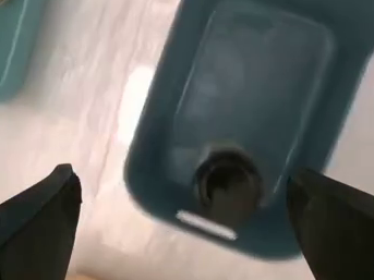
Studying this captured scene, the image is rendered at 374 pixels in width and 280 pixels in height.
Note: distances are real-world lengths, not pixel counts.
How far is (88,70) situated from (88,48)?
0.069 feet

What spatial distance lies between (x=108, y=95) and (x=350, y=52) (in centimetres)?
21.0

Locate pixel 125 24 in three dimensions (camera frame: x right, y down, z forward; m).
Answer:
(-0.058, -0.109, 0.324)

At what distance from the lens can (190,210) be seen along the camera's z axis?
10.93 inches

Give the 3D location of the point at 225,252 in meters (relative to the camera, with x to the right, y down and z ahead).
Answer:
(0.034, 0.104, 0.339)

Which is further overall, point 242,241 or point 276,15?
point 276,15

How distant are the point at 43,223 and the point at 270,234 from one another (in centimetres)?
22.7

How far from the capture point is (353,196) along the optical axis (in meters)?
0.085

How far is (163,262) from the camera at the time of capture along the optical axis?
1.124 ft

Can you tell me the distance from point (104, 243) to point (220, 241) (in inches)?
5.48

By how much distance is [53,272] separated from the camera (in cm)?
8.2

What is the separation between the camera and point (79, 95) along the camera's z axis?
332 millimetres

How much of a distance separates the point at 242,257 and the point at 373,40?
0.695 feet

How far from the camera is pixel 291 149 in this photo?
0.322 meters

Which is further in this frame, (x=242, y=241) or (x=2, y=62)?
(x=2, y=62)

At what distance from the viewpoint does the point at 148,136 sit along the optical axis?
0.265 meters

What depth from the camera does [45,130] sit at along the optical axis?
33.7cm

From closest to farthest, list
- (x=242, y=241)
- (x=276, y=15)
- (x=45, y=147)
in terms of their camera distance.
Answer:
(x=242, y=241) < (x=276, y=15) < (x=45, y=147)

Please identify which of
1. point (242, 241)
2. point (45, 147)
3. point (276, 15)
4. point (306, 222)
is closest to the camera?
point (306, 222)

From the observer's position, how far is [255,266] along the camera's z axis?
339 mm

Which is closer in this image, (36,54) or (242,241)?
(242,241)

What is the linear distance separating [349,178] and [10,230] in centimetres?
31.7

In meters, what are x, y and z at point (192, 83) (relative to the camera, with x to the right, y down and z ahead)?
(0.004, -0.052, 0.321)
